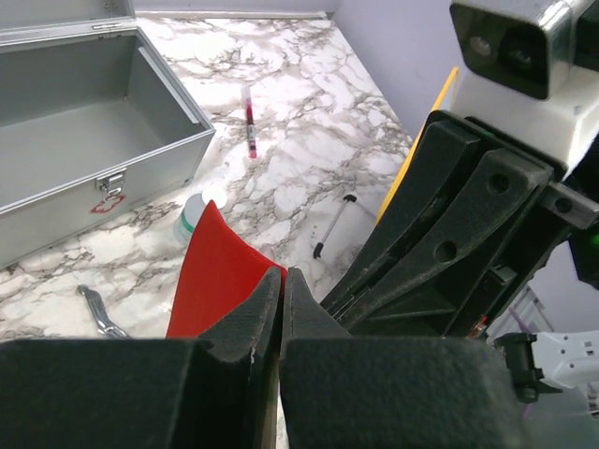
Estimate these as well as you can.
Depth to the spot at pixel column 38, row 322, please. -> Close to 36.3 centimetres.
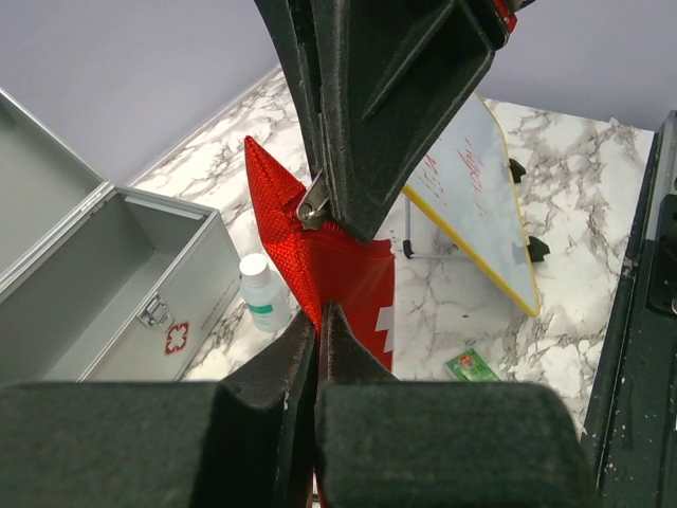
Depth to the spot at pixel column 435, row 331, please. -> Close to 46.4 centimetres.
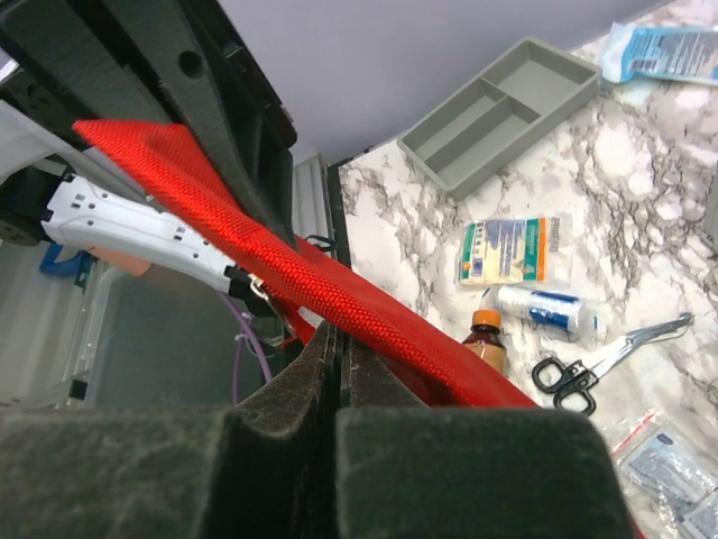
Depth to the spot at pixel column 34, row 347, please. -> Close to 228.5 centimetres.
